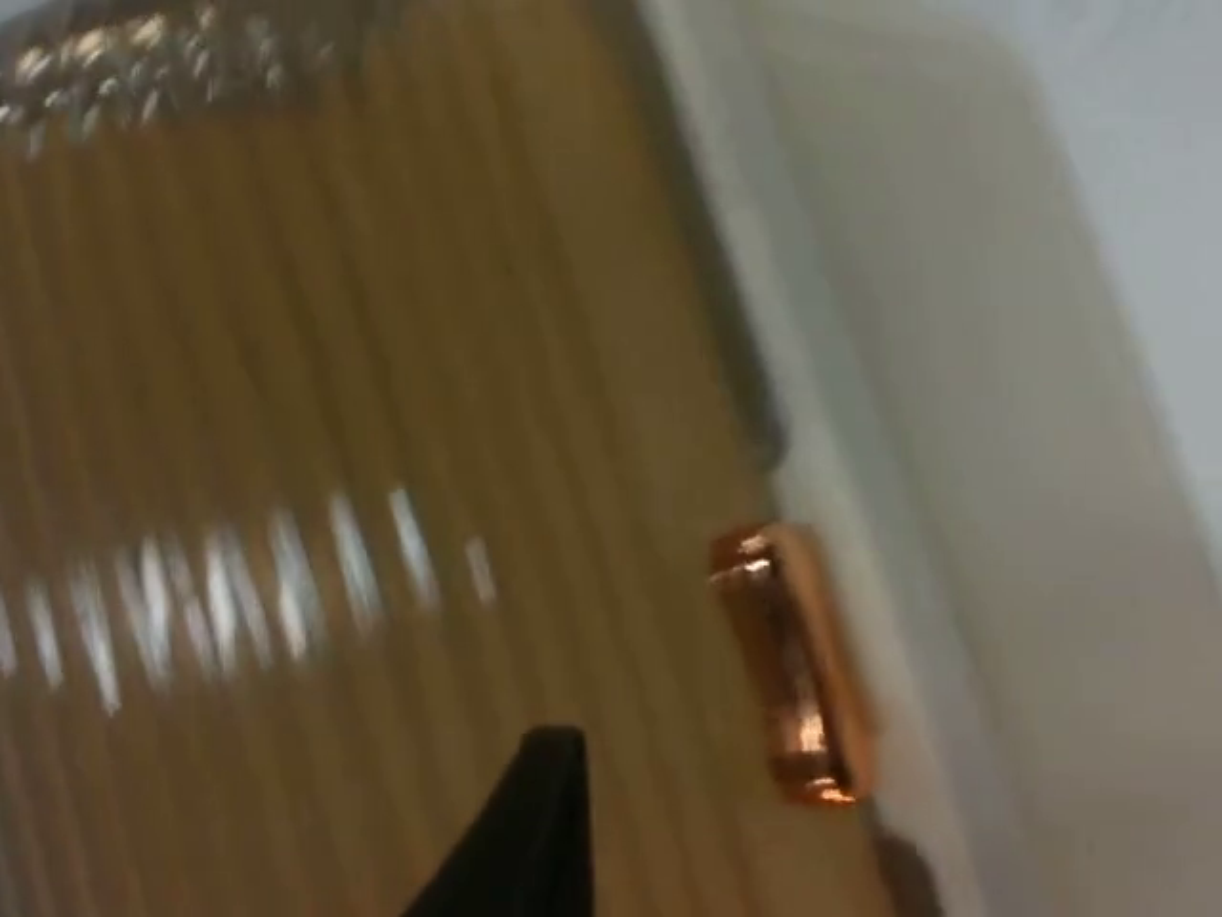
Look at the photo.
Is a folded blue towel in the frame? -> No
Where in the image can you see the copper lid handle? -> (x=791, y=669)
